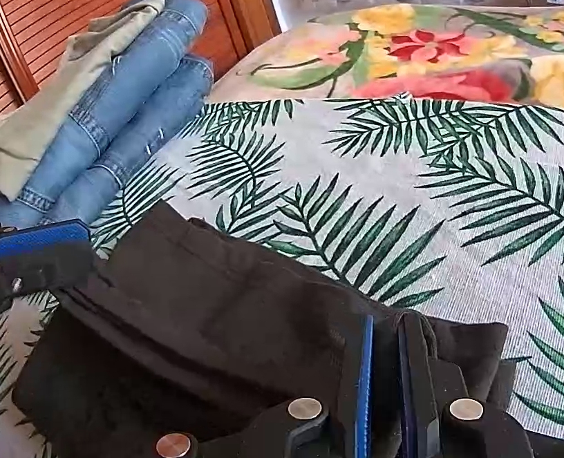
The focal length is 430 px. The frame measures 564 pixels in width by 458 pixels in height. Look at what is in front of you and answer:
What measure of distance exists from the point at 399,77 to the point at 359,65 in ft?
0.433

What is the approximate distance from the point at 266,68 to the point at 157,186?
2.884 feet

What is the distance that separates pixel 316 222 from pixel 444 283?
0.085 metres

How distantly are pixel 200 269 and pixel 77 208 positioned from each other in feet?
0.545

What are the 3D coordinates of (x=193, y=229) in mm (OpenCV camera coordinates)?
(-54, 0, 263)

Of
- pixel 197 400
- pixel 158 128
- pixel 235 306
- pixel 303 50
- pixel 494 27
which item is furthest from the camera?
pixel 303 50

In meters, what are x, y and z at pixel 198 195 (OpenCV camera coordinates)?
(-0.060, -0.024, 0.311)

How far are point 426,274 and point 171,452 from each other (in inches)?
5.89

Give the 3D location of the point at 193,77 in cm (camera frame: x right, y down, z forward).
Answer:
(-9.2, -14.6, 40.8)

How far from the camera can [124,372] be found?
0.195m

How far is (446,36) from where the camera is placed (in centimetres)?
102.0

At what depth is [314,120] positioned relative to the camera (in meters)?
0.329

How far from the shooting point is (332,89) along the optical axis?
95.8 cm

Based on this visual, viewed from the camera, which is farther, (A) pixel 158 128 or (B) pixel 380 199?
(A) pixel 158 128

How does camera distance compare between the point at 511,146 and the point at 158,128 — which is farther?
the point at 158,128

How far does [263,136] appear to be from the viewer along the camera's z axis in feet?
1.113

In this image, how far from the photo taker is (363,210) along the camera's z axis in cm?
23.7

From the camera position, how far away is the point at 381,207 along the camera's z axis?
0.768 feet

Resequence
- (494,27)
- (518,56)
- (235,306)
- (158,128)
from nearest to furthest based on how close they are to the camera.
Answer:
(235,306) < (158,128) < (518,56) < (494,27)

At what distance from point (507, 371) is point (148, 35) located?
0.379m

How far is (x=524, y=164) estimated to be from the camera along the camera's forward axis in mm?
216

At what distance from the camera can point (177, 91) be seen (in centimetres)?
39.5

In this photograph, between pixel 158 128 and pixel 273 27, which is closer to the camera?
pixel 158 128
